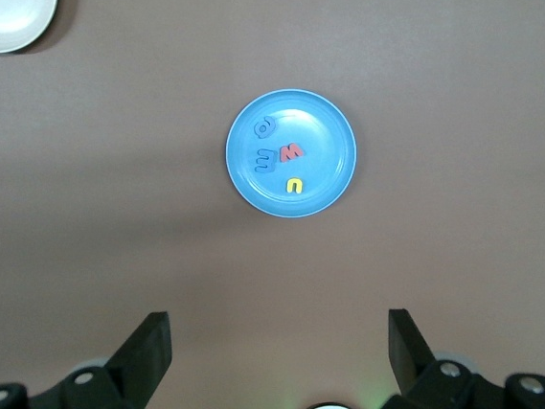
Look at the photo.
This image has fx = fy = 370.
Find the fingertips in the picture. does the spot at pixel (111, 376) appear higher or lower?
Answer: lower
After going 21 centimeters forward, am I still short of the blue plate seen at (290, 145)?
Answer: yes
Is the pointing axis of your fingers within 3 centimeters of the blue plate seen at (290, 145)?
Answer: no
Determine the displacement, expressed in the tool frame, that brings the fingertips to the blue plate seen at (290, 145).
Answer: 0.7 centimeters to the left, then 6.6 centimeters up, then 42.3 centimeters forward
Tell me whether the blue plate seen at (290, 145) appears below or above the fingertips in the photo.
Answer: above
